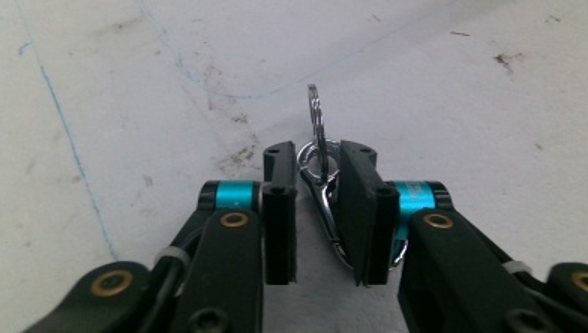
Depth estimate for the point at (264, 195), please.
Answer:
7.4 centimeters
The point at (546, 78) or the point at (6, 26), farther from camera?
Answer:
The point at (6, 26)
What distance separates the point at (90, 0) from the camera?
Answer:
16.9 centimeters
